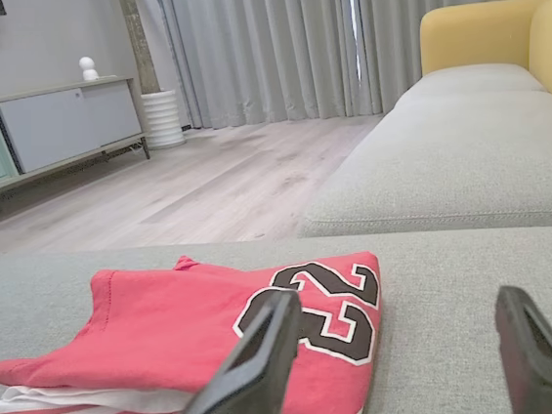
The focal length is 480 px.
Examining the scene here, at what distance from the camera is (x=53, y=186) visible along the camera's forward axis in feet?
9.697

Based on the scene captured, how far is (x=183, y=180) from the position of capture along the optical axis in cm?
259.6

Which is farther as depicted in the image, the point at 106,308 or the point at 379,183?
the point at 379,183

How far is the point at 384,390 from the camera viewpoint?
24.6cm

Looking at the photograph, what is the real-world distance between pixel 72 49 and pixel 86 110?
64.7 cm

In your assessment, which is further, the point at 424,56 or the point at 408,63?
the point at 408,63

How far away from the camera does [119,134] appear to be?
121.44 inches

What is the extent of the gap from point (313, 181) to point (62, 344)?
1.851m

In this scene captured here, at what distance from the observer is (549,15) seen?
183.5 centimetres

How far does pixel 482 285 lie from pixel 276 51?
12.414ft

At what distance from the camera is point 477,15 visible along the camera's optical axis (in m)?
2.490

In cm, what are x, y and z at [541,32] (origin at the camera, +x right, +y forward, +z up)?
(114.7, 198.9, 77.8)

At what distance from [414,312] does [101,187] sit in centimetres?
262.1

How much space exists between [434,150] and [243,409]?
0.775 m

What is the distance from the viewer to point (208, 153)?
3176 mm

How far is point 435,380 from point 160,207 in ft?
6.633

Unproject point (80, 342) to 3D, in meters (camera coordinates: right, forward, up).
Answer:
(-0.115, 0.312, -0.082)

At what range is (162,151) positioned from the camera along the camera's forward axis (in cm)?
346.9

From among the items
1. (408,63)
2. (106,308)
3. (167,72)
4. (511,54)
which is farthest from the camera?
(167,72)

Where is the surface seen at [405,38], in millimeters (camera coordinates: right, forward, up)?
(935, 3504, 1220)

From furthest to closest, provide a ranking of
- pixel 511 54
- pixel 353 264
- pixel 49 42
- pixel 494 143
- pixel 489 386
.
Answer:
1. pixel 49 42
2. pixel 511 54
3. pixel 494 143
4. pixel 353 264
5. pixel 489 386

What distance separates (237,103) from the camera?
416.6cm

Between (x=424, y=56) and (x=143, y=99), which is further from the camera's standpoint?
(x=143, y=99)
